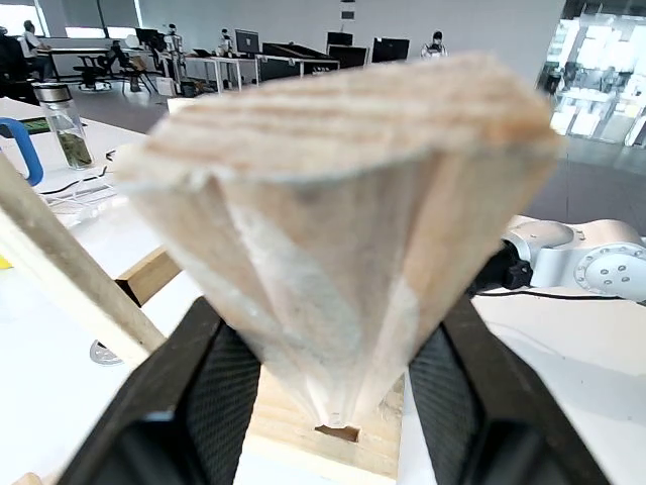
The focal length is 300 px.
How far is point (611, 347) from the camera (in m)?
0.36
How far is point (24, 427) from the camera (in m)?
0.26
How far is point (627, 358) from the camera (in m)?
0.34
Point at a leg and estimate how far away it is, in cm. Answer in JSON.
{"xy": [343, 203], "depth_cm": 4.5}
